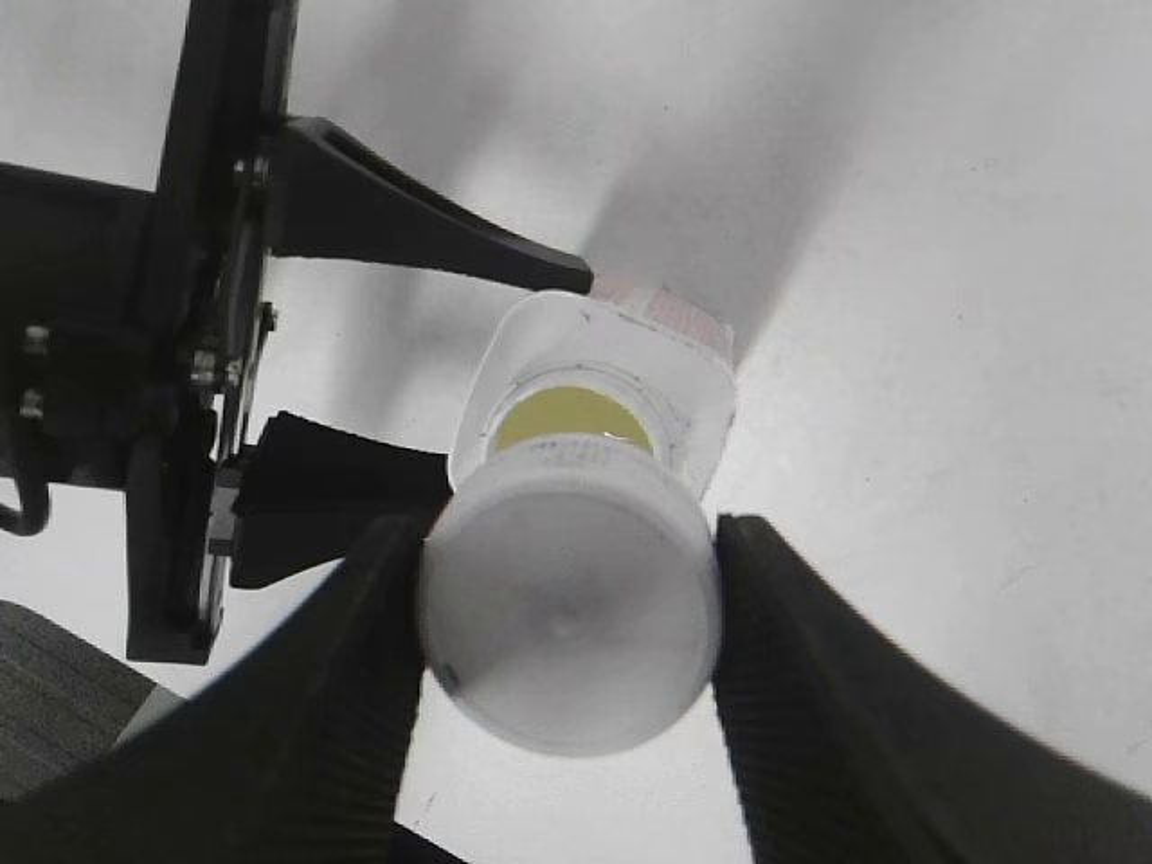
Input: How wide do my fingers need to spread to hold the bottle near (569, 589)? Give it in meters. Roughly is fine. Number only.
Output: 0.03
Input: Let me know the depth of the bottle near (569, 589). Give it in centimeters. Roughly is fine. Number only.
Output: 11
